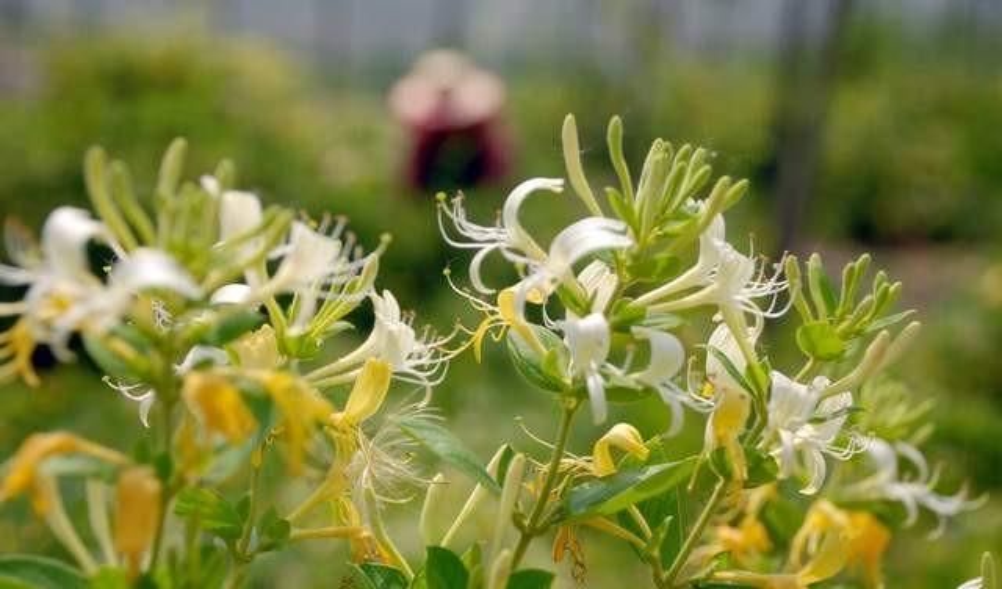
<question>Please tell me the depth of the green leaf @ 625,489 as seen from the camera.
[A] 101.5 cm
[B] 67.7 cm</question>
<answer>B</answer>
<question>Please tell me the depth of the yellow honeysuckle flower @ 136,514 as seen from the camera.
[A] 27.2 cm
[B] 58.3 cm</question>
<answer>B</answer>
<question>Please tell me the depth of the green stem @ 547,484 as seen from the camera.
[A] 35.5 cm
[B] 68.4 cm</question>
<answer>B</answer>
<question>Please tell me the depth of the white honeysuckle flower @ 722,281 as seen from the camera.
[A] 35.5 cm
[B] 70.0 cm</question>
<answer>B</answer>
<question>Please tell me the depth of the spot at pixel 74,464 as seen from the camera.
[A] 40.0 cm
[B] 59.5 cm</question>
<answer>B</answer>
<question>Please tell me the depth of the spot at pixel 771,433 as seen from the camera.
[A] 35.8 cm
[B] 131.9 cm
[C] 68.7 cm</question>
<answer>C</answer>
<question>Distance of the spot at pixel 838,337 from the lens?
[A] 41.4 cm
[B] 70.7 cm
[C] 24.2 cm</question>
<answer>B</answer>
